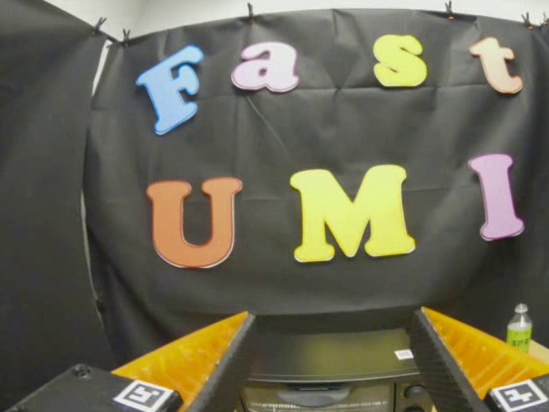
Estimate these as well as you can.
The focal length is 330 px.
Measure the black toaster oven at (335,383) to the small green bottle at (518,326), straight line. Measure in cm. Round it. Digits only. 45
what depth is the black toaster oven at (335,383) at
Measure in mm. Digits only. 425
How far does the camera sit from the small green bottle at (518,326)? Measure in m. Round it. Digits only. 0.52
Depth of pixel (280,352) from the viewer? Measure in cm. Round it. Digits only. 57
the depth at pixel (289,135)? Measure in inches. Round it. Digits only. 40
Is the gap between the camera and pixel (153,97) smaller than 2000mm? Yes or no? yes
